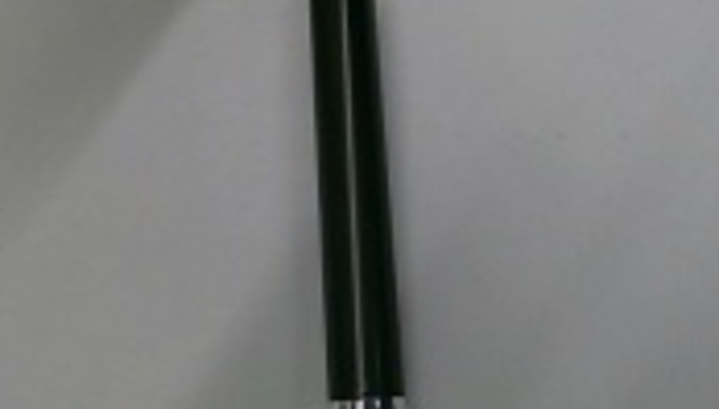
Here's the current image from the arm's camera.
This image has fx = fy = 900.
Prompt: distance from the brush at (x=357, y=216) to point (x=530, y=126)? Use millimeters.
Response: Roughly 35mm in a straight line.

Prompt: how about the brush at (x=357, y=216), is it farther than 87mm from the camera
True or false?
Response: true

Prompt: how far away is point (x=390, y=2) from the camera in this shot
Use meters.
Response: Somewhere near 0.164m.

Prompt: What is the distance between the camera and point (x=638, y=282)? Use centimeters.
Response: Around 14.5cm.

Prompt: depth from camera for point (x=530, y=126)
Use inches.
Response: 6.1in from the camera.

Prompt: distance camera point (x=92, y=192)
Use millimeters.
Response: It's 159mm away.

